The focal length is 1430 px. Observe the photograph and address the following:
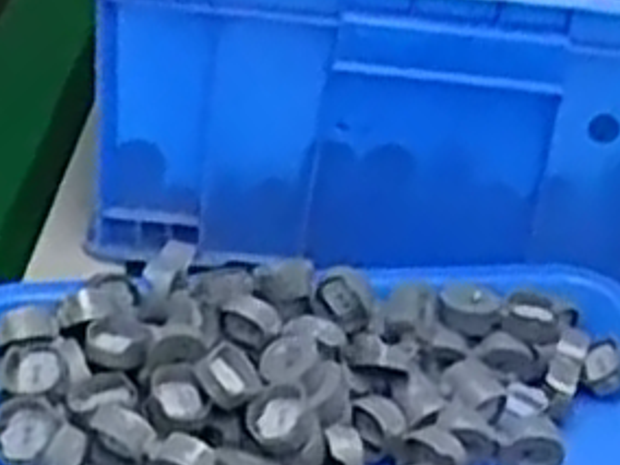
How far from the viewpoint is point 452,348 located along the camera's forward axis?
651 mm

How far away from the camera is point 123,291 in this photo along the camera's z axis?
640mm

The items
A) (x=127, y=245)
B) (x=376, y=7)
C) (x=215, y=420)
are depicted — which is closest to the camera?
(x=215, y=420)

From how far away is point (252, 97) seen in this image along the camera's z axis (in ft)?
2.28

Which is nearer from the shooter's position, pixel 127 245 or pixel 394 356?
pixel 394 356

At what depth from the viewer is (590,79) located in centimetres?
68.0

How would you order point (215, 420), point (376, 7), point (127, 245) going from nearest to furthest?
1. point (215, 420)
2. point (376, 7)
3. point (127, 245)

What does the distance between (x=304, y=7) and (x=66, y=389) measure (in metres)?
0.21

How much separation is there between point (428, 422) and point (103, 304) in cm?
14.9

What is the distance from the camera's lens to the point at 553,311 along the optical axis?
2.219ft

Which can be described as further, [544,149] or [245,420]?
[544,149]

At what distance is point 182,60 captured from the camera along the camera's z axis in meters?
0.69

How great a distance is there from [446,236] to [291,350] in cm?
14.8

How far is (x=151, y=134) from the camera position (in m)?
0.70

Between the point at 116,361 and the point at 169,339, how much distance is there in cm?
2.7

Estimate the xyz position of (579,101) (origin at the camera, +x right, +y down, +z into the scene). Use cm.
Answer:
(12.9, -6.3, 68.5)

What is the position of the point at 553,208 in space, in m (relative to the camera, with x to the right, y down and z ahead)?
(0.120, -0.012, 0.706)

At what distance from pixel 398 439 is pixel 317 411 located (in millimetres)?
37

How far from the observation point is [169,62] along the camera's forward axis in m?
0.69

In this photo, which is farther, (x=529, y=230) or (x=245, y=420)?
(x=529, y=230)

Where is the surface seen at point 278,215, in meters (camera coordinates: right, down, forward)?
(-0.016, -0.009, 0.720)

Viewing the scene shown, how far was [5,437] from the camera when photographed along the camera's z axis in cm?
56.6

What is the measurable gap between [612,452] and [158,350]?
0.690 feet
